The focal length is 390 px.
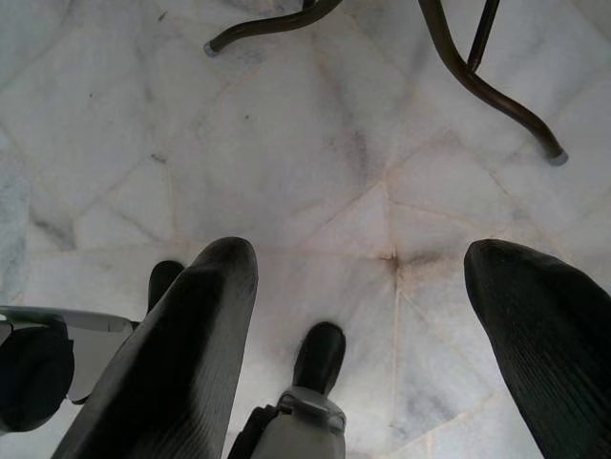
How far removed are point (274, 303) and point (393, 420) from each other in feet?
0.877

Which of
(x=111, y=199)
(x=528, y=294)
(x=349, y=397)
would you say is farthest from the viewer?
(x=111, y=199)

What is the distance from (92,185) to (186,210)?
194 mm

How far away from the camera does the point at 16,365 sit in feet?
0.984

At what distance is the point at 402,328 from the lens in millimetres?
628

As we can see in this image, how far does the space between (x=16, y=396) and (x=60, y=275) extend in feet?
1.562

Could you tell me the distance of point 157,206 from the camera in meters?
0.705

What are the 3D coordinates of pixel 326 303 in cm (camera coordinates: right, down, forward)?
(3.4, 12.7, 64.6)

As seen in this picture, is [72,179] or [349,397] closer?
[349,397]

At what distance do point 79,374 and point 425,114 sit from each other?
0.621m

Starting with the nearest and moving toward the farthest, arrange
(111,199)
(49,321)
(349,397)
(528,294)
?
(528,294) < (49,321) < (349,397) < (111,199)

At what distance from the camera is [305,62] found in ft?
2.315

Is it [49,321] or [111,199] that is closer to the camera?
[49,321]

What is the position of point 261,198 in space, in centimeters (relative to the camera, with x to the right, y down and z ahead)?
(-7.9, -5.2, 68.7)

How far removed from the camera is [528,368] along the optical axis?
0.073 meters

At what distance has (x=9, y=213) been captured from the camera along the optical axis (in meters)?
0.733

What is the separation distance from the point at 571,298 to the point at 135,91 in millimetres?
812

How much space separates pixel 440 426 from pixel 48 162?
843 mm

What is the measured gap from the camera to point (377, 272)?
644 millimetres

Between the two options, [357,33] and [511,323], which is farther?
[357,33]

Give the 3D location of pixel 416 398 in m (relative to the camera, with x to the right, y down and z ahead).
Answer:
(0.178, 0.273, 0.617)

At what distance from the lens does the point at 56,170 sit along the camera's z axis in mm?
732

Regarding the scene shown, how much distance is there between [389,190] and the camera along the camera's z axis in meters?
0.661
